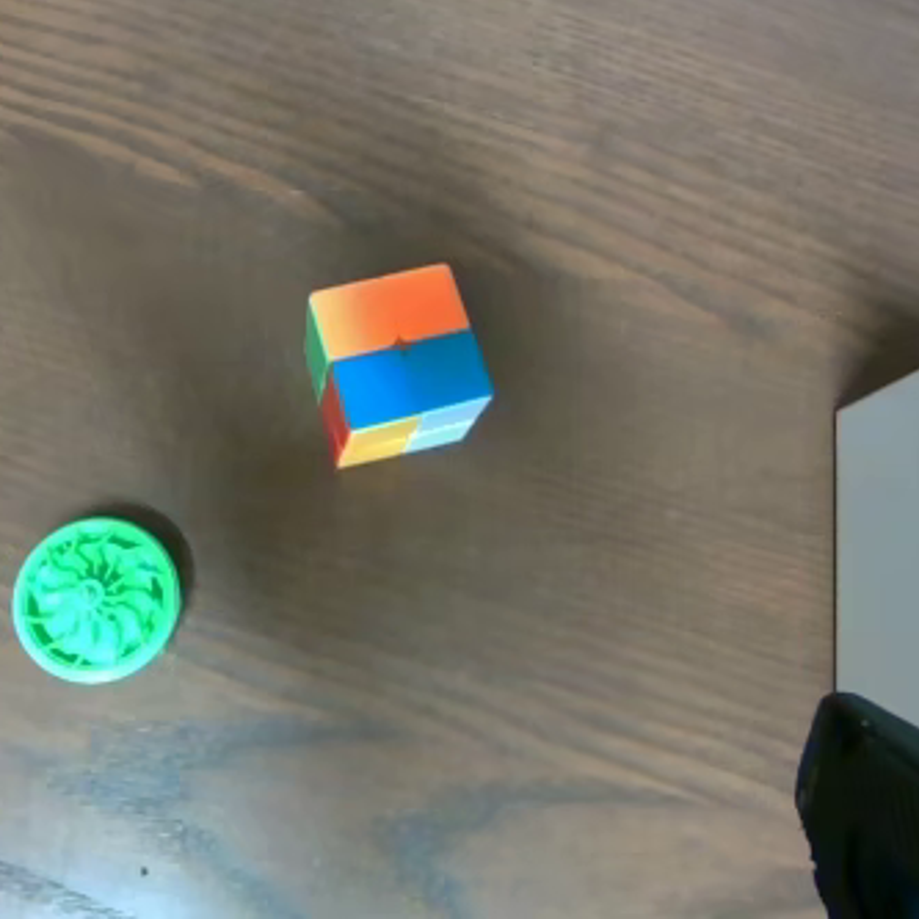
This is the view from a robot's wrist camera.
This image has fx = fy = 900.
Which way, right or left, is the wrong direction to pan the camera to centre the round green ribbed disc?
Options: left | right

right

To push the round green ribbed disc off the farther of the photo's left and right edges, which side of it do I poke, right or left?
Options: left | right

left

